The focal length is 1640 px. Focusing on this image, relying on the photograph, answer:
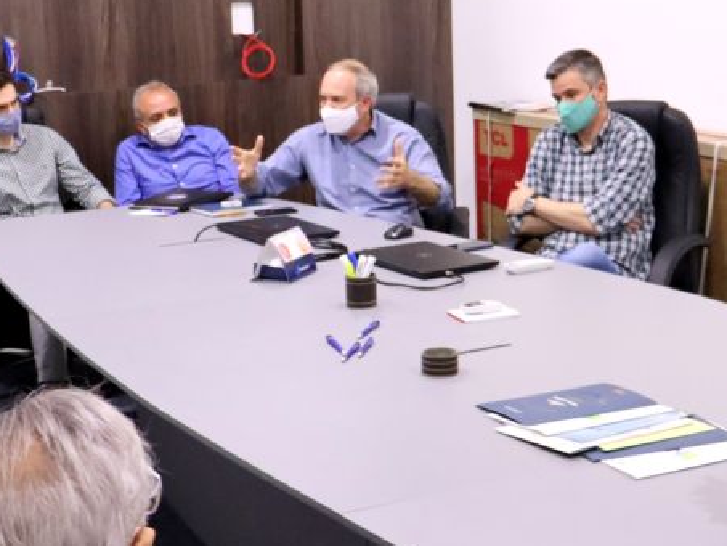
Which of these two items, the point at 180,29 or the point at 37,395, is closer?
the point at 37,395

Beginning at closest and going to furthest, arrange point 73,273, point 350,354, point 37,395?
1. point 37,395
2. point 350,354
3. point 73,273

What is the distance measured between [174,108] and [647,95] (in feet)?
5.99

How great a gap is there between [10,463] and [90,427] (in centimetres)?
10

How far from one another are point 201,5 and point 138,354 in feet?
12.6

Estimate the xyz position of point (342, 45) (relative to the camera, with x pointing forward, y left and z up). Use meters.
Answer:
(7.40, 0.10, 1.01)

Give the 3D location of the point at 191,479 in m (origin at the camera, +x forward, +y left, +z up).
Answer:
(4.39, 0.46, -0.55)

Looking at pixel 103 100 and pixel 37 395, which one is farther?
pixel 103 100

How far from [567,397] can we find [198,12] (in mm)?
4491

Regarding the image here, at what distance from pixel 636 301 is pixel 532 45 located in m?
3.22

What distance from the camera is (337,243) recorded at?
481 centimetres

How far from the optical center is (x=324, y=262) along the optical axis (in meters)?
4.62

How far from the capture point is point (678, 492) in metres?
2.56

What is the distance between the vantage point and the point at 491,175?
7.09 meters

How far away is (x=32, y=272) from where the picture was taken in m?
4.76

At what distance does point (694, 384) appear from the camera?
124 inches

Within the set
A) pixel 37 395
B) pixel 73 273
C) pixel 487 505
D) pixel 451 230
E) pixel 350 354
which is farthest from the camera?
pixel 451 230

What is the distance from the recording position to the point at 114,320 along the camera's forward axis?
3995mm

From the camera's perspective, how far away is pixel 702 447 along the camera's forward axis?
2.77 meters

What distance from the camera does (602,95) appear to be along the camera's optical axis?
5.30 m

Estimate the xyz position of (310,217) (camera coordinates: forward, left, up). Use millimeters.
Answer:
(5375, 174, 180)

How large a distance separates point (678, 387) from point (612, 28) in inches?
143

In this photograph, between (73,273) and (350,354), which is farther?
(73,273)
